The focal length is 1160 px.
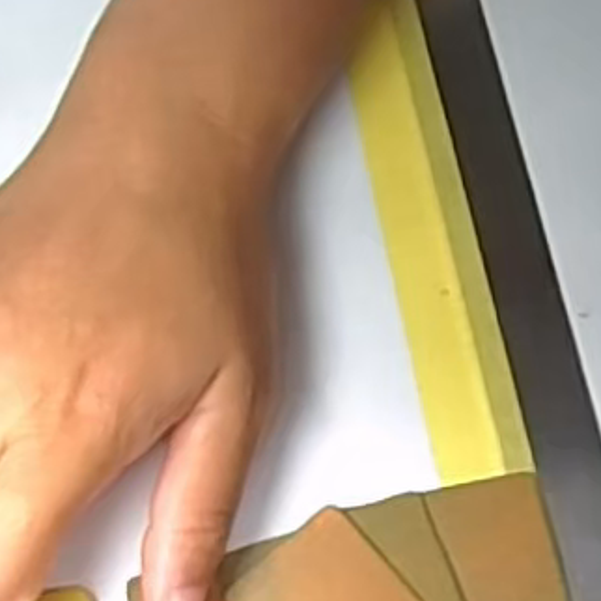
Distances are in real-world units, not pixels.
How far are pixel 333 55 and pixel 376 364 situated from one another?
0.082 m

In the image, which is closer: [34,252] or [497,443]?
[34,252]

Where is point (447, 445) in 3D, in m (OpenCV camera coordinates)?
(0.037, 0.037, 0.297)

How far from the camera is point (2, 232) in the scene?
0.898 ft

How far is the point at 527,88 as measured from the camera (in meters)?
0.329

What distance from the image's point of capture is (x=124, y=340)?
25.6cm

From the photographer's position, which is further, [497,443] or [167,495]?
[497,443]

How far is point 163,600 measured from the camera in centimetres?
25.9

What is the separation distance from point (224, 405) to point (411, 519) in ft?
0.188

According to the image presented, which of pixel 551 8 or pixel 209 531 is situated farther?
pixel 551 8

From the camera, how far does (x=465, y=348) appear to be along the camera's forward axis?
30.7 centimetres

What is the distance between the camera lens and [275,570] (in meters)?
0.277

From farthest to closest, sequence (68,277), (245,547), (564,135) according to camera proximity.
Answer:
(564,135) > (245,547) > (68,277)

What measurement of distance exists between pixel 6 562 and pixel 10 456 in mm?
22

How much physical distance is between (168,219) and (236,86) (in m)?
0.038

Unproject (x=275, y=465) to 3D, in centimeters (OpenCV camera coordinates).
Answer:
(-0.6, 4.2, 29.6)

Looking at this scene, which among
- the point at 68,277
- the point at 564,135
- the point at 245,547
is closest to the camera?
the point at 68,277

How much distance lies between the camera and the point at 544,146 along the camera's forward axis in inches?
12.67

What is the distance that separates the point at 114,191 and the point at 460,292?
0.097 meters

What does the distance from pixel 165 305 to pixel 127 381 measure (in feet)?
0.067

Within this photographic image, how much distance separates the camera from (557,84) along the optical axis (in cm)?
32.8

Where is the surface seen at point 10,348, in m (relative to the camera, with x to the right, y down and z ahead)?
(-0.063, 0.010, 0.250)

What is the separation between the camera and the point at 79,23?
13.35 inches
